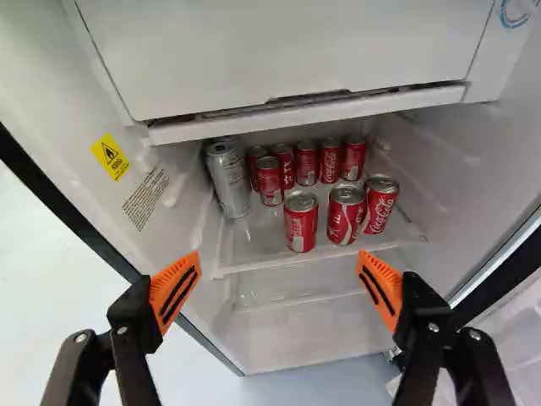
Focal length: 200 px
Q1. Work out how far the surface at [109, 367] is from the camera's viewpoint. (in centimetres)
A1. Maybe 10.7 centimetres.

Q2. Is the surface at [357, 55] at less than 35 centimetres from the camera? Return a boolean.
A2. True

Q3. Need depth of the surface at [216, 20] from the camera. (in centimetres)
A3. Around 14.7 centimetres.

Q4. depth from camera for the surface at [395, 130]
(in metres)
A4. 0.406 metres.

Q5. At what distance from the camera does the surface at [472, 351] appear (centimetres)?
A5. About 9.1 centimetres.

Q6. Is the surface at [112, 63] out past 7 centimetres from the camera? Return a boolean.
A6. True

